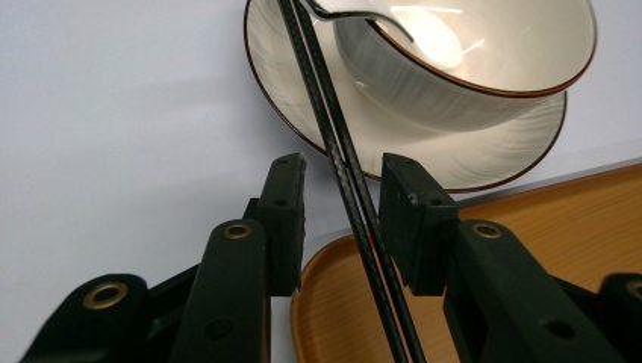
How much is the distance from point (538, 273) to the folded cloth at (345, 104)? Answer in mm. Not in frame
Where in the image can you see a plate? (486, 161)
